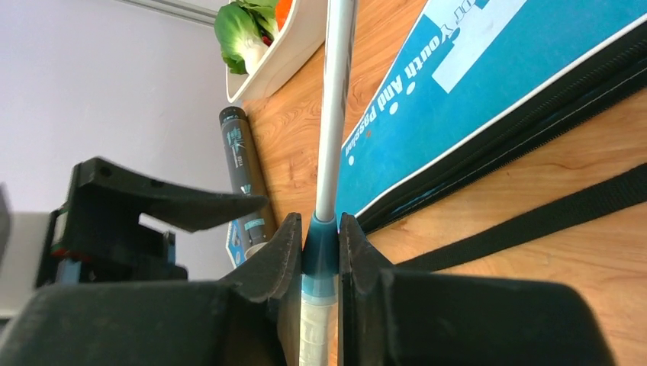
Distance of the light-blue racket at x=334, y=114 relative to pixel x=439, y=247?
22.9 cm.
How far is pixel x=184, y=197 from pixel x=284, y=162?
37.5 cm.
